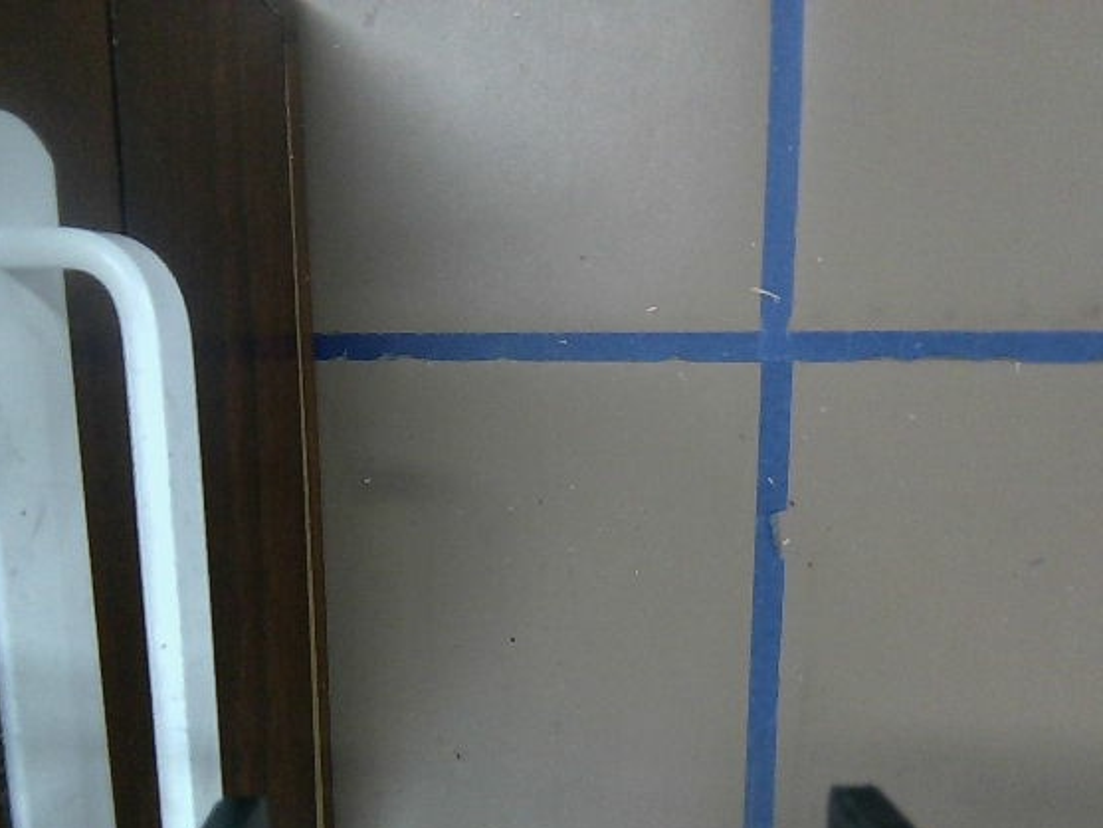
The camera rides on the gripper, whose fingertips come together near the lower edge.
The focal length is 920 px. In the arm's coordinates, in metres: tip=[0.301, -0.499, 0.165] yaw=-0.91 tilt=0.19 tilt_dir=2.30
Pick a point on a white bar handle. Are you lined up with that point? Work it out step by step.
White bar handle: pixel (161, 555)
Where the gripper would land: (601, 588)
Error right in the picture ≈ -0.070 m
Error up in the picture ≈ 0.044 m
Picture right, in the arm's axes = (cos(yaw), sin(yaw)) = (cos(-0.91), sin(-0.91)) = (0.614, -0.790)
Picture up, in the arm's axes = (-sin(yaw), cos(yaw)) = (0.790, 0.614)
Move = error right * picture right + error up * picture up = -0.070 * (0.614, -0.790) + 0.044 * (0.790, 0.614) = (-0.008, 0.082) m
Goal = tip + move = (0.301, -0.499) + (-0.008, 0.082) = (0.293, -0.417) m
Distance to move = sqrt((-0.008)^2 + 0.082^2) = 0.082 m
Lined up (within 0.02 m)? 0.082 >= 0.02, so no
